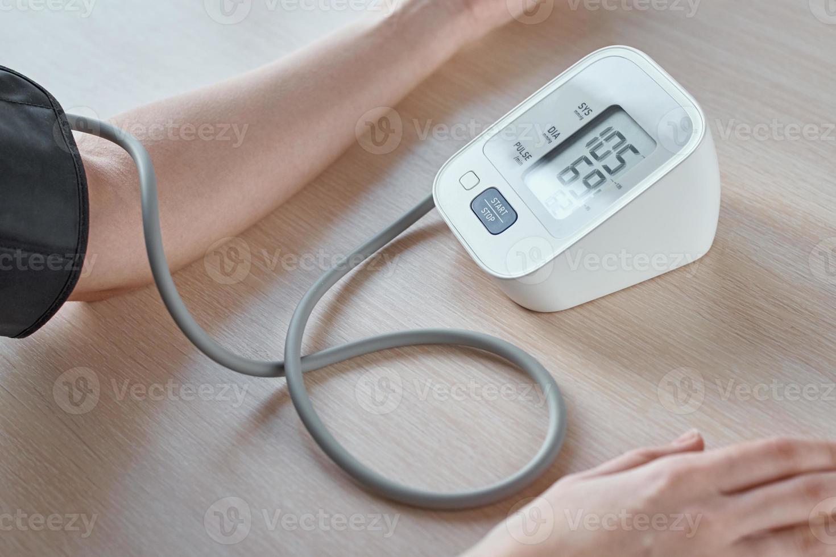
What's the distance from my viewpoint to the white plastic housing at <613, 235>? approximately 21.8 inches
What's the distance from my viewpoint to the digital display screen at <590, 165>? approximately 22.5 inches
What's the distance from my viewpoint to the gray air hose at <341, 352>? approximately 21.9 inches
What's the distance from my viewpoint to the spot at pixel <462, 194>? approximately 23.6 inches
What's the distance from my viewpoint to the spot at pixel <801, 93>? approximately 25.9 inches
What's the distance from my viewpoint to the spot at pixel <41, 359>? approximately 22.3 inches
